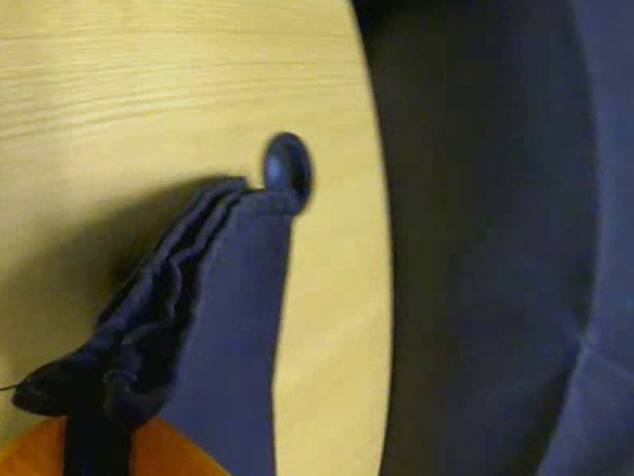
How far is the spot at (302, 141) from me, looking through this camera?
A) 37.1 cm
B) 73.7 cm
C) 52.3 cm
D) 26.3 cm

A) 37.1 cm

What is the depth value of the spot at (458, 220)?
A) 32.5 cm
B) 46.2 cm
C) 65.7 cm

B) 46.2 cm

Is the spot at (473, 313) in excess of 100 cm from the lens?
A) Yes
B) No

B) No

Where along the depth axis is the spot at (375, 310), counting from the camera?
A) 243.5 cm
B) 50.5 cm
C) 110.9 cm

B) 50.5 cm

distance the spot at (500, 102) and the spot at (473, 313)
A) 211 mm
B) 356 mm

A) 211 mm

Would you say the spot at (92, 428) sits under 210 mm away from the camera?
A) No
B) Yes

B) Yes

